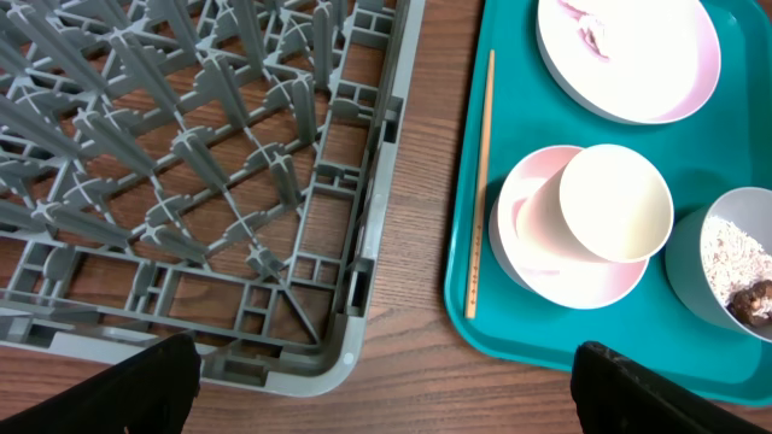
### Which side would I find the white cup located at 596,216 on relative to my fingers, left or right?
Easy: right.

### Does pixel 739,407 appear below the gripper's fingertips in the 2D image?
Yes.

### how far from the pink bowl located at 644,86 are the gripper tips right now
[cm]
40.4cm in a straight line.

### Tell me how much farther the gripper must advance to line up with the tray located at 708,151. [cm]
Around 29.3cm to go.

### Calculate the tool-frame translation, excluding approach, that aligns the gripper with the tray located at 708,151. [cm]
Shift 30.9cm to the right and 3.4cm down.

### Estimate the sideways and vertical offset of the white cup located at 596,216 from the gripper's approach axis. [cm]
It's 12.8cm to the right and 3.2cm down.

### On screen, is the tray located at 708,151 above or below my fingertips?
In the image, the tray located at 708,151 is above the fingertips.

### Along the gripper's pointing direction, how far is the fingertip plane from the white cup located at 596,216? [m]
Approx. 0.144m.

